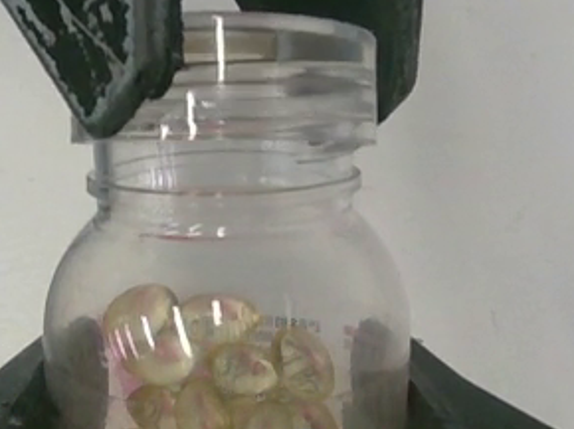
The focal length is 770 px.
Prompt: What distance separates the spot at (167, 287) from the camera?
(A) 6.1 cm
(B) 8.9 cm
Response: B

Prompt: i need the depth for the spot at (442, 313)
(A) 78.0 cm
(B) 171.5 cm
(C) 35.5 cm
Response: C

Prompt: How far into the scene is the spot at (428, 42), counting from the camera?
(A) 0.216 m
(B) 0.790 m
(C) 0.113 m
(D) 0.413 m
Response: D

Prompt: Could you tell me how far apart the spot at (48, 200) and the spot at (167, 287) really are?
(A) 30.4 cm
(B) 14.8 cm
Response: A

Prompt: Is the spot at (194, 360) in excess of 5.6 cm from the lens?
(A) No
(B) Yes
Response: B

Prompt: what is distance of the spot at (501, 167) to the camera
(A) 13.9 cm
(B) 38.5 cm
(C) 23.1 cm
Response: B

